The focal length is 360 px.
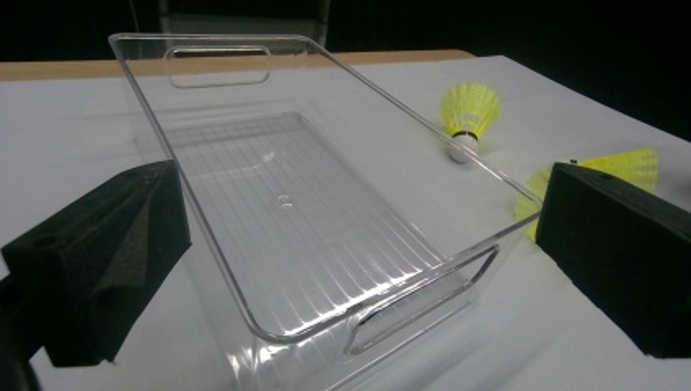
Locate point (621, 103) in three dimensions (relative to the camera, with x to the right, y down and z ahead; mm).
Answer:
(531, -178, 675)

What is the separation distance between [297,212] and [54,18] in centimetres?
145.9

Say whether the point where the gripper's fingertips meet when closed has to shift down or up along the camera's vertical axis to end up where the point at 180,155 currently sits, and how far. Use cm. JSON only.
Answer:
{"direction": "up", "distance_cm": 2.7}

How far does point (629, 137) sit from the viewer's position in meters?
0.511

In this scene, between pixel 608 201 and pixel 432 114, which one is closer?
pixel 608 201

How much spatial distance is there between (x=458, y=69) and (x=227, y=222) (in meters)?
0.519

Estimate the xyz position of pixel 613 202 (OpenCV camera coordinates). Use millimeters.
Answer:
(53, 1, 70)

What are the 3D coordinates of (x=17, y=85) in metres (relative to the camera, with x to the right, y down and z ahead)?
(-0.295, -0.099, 0.316)

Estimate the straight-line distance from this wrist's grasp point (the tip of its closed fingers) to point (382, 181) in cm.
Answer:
19.2

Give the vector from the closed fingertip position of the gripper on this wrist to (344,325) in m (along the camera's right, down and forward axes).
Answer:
(-0.005, 0.047, 0.007)

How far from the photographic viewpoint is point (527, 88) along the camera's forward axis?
1.960 ft

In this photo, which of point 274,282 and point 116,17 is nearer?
point 274,282

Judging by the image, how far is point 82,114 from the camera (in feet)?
0.984

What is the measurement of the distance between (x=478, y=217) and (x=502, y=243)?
0.054 metres

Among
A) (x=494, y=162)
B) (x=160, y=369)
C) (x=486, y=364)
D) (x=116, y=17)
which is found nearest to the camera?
(x=160, y=369)

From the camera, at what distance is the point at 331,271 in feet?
0.720

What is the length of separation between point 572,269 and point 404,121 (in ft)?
0.575

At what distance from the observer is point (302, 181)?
0.283 metres

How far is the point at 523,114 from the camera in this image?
1.630 feet

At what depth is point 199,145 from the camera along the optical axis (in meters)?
0.295

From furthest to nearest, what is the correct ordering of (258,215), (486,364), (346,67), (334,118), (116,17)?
(116,17), (334,118), (346,67), (258,215), (486,364)

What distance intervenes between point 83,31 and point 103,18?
8.1 centimetres

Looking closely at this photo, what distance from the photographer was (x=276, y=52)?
312 millimetres

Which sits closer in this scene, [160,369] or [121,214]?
[121,214]

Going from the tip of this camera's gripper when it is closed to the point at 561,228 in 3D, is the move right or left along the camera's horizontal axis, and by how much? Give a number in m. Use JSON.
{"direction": "right", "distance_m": 0.046}

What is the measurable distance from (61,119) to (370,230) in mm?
270

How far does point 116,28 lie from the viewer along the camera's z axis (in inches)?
50.02
